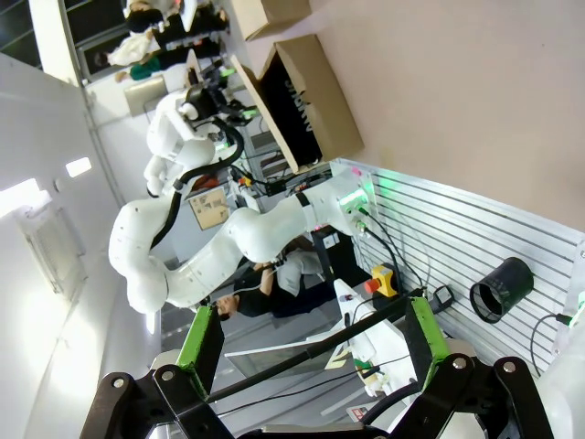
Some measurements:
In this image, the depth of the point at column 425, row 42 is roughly 1.1 feet.
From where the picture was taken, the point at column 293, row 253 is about 9.4 feet away.
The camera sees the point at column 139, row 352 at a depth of 11.2 feet.
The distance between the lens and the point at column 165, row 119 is 2.4 feet.
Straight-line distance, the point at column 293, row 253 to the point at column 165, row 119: 7.3 feet.
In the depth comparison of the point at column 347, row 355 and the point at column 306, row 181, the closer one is the point at column 347, row 355.
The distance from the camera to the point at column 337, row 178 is 3.1 feet.
